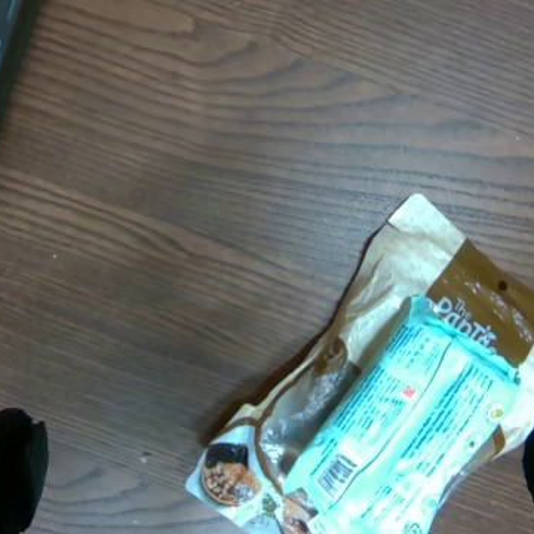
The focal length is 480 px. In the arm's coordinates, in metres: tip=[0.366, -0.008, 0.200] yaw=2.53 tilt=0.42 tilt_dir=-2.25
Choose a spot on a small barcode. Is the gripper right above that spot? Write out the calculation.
Small barcode: pixel (337, 473)
Where the gripper would land: (257, 309)
Gap right in the image ≈ 0.042 m
Gap up in the image ≈ -0.081 m
Image right, in the arm's axes = (cos(yaw), sin(yaw)) = (cos(2.53), sin(2.53)) = (-0.819, 0.574)
Image up, in the arm's axes = (-sin(yaw), cos(yaw)) = (-0.574, -0.819)
Move = gap right · image right + gap up · image up = 0.042 · (-0.819, 0.574) + (-0.081) · (-0.574, -0.819) = (0.012, 0.090) m
Goal = tip + move = (0.366, -0.008) + (0.012, 0.090) = (0.378, 0.082) m
Length of the move = √(0.012² + 0.090²) = 0.091 m
Lined up (within 0.02 m)? 0.091 ≥ 0.02, so no
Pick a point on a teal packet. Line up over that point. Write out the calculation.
Teal packet: pixel (420, 413)
Where the gripper would land: (257, 309)
Gap right in the image ≈ 0.085 m
Gap up in the image ≈ -0.048 m
Image right, in the arm's axes = (cos(yaw), sin(yaw)) = (cos(2.53), sin(2.53)) = (-0.819, 0.574)
Image up, in the arm's axes = (-sin(yaw), cos(yaw)) = (-0.574, -0.819)
Move = gap right · image right + gap up · image up = 0.085 · (-0.819, 0.574) + (-0.048) · (-0.574, -0.819) = (-0.042, 0.088) m
Goal = tip + move = (0.366, -0.008) + (-0.042, 0.088) = (0.324, 0.080) m
Length of the move = √((-0.042)² + 0.088²) = 0.098 m
Lined up before the move (within 0.02 m)? 0.098 ≥ 0.02, so no
